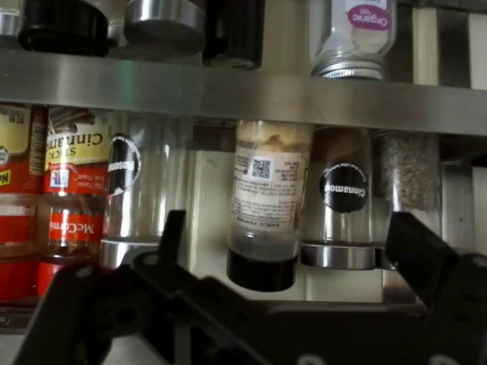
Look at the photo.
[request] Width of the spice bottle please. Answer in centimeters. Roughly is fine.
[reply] 4 cm
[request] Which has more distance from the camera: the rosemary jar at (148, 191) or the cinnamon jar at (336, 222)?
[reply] the cinnamon jar
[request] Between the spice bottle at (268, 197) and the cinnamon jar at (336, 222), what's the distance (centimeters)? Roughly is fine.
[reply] 7 cm
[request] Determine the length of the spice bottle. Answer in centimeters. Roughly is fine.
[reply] 8 cm
